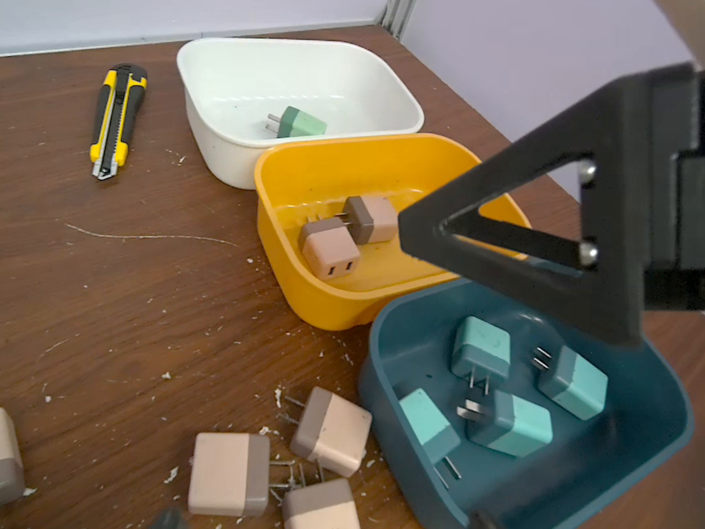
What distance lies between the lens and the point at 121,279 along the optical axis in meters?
0.334

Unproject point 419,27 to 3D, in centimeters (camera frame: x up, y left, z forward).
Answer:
(37.7, -11.1, 76.6)

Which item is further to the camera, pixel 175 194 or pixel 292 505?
pixel 175 194

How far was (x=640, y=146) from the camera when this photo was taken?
0.117 metres

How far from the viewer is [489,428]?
32.5cm

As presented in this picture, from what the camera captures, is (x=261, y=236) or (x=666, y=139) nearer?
(x=666, y=139)

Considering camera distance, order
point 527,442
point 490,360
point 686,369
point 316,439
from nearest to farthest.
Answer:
point 316,439 → point 527,442 → point 490,360 → point 686,369

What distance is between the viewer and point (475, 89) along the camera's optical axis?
0.724 m

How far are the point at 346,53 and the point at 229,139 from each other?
23.5cm

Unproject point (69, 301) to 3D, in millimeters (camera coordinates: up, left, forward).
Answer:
(-26, 210, 311)

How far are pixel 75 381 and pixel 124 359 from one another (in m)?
0.032

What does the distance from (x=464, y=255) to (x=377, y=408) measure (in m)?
0.172

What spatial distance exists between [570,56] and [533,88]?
60mm

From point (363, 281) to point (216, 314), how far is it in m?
0.135

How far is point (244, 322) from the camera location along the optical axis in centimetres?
34.7

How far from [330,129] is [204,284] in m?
0.262

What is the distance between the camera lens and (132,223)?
1.202ft

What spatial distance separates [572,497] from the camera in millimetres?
307

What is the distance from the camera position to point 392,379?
1.161 ft

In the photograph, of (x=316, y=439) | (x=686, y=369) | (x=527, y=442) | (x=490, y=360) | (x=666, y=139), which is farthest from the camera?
(x=686, y=369)

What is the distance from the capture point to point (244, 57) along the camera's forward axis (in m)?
0.478

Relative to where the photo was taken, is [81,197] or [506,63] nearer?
[81,197]

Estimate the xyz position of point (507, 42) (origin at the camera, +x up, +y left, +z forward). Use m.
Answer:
(0.303, -0.224, 0.667)
